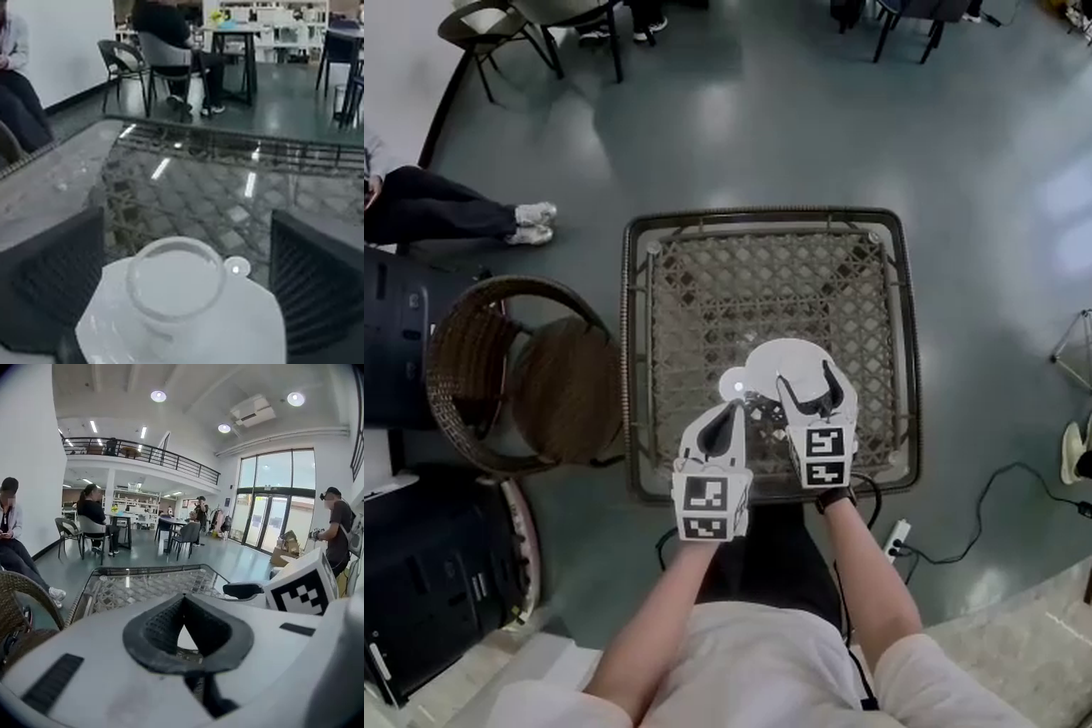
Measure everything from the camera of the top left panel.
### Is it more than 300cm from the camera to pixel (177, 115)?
no

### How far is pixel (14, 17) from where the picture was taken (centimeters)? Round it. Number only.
111

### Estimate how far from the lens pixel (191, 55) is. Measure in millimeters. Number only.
1603

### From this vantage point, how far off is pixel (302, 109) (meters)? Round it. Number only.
2.13

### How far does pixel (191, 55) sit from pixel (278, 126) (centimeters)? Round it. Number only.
87

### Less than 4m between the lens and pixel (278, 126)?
yes

